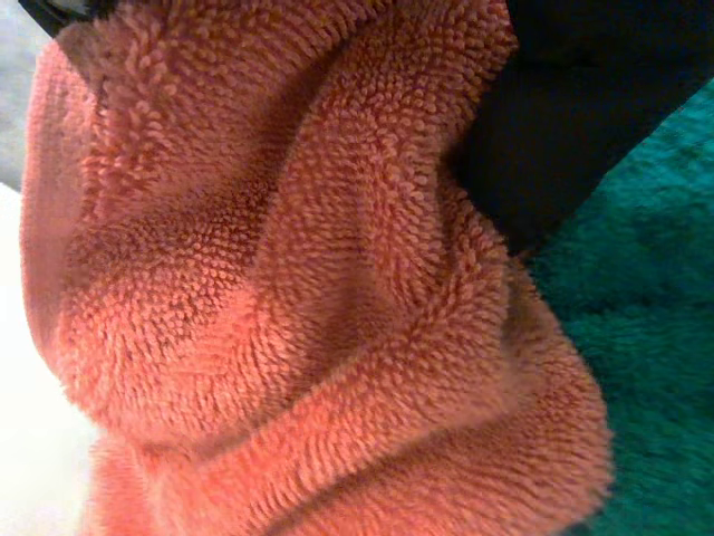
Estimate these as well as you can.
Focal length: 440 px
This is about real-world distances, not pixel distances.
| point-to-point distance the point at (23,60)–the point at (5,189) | 4.9 inches |
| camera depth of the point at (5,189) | 16.6 inches |
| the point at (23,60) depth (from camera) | 16.4 inches |
